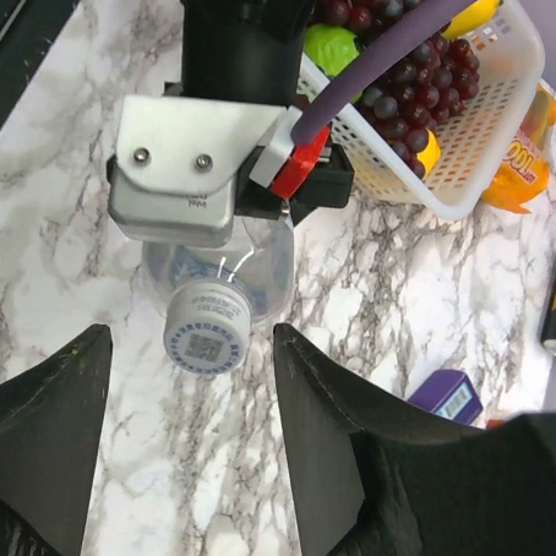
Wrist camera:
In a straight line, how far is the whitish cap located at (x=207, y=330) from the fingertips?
0.011 metres
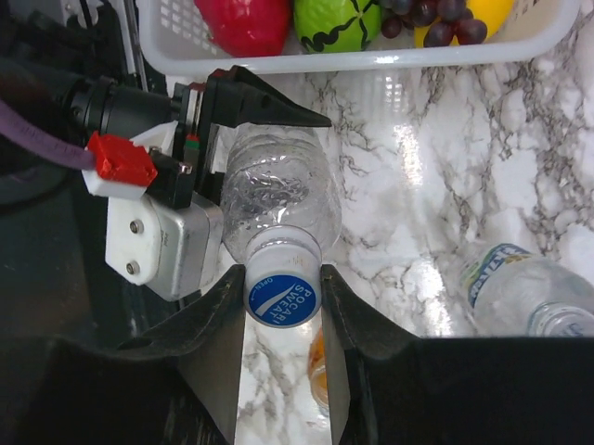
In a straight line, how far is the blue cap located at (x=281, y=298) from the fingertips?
0.021 metres
